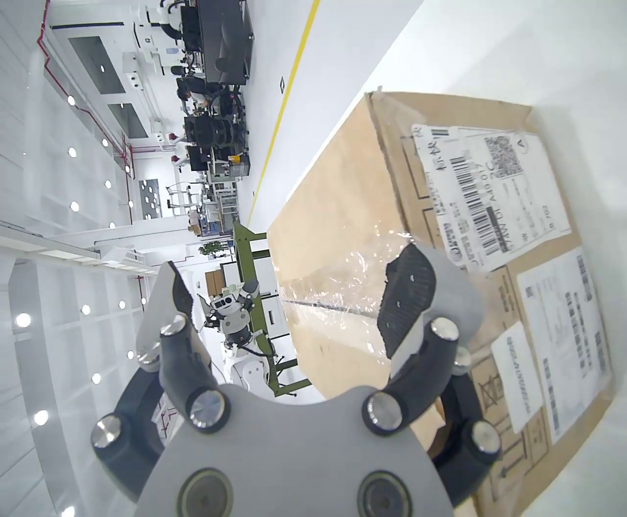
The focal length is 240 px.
When you look at this photo, can you tell me which of the two, the point at (x=366, y=198) or the point at (x=196, y=481), is positioned farther away from the camera that took it? The point at (x=366, y=198)
When you look at this photo, can you tell me which of the two, the point at (x=146, y=135) or the point at (x=476, y=256), is positioned farther away from the camera that took it? The point at (x=146, y=135)
When you look at this photo, can you tell me which of the two, the point at (x=372, y=58) or the point at (x=150, y=448), is positioned farther away from the camera that took it? The point at (x=372, y=58)
depth of the point at (x=252, y=362)
I need it in centimeters. 53.7 cm
